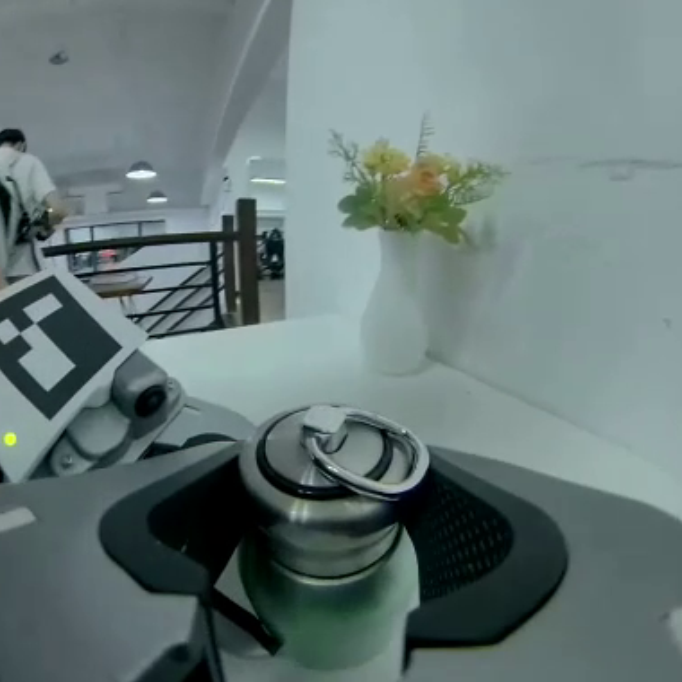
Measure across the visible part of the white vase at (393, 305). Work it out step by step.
True size ~ 19.8 cm
Edges: (393, 232), (393, 374)
Apparent size = 374 - 232 = 142 px
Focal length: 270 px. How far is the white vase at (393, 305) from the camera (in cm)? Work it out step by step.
Distance = focal length * true size / apparent size = 270 * 19.8 / 142 = 37.6 cm
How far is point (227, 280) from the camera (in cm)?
276.0
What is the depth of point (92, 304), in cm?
11.1
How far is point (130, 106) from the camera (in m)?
2.288
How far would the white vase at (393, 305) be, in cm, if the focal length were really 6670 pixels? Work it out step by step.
Distance = focal length * true size / apparent size = 6670 * 19.8 / 142 = 930.0 cm
